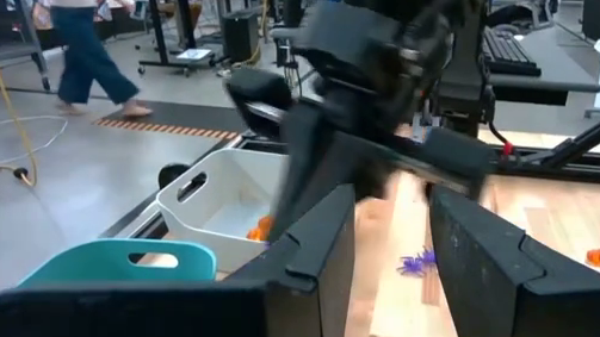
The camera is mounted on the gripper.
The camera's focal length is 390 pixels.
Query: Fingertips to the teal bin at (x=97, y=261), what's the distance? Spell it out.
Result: Thirty-five centimetres
